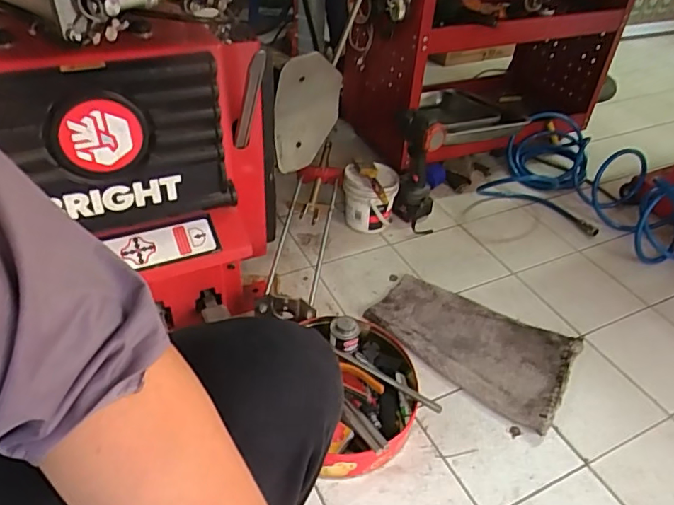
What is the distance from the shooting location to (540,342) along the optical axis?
3.235 feet

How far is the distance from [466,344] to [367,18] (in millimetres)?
827

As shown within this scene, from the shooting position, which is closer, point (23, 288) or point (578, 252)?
point (23, 288)

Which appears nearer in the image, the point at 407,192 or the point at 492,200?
the point at 407,192

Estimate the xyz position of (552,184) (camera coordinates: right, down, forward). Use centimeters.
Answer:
(57.9, -18.2, 140.4)

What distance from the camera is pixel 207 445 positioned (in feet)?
0.871

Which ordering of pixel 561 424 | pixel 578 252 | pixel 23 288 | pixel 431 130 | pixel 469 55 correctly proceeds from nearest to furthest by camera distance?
pixel 23 288 → pixel 561 424 → pixel 431 130 → pixel 578 252 → pixel 469 55

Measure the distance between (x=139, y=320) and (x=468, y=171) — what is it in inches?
52.56

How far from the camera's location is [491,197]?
4.536 ft

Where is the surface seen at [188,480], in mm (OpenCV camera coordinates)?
(-70, 108, 247)

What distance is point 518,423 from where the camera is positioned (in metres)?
0.856

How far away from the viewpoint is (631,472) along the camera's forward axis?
0.808 metres

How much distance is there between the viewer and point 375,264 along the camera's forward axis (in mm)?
1152

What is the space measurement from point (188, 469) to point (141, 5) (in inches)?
20.63

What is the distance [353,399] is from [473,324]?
12.72 inches

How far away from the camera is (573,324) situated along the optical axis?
3.450 feet

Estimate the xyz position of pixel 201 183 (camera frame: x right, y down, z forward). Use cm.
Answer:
(-20.2, -10.3, 77.8)

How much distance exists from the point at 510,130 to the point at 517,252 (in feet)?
1.257

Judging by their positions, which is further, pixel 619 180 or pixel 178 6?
pixel 619 180

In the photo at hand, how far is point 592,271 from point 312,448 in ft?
3.435

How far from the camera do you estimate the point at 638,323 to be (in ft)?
3.485

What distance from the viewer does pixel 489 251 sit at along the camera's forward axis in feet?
4.029

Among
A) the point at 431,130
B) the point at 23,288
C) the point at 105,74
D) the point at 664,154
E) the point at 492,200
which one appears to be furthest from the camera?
the point at 664,154
